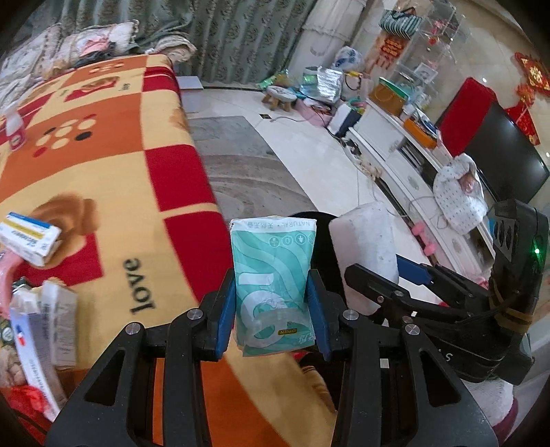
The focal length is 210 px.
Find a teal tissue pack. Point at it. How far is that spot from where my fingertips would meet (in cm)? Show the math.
Where the fingertips would meet: pixel (271, 280), depth ≈ 13.1 cm
Teal tissue pack: pixel (272, 249), depth ≈ 10.5 cm
Ahead = object depth - fingertip depth = 10.5 - 13.1 = -2.6 cm
Right of the fingertips ≈ 0.0 cm
Down from the fingertips ≈ -2.3 cm
Distance = √(ahead² + right² + down²) = √((-2.6)² + 0.0² + (-2.3)²) = 3.5 cm
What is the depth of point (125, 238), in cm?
18.2
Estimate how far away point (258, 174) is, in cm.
104.0
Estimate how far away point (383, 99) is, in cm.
115.9
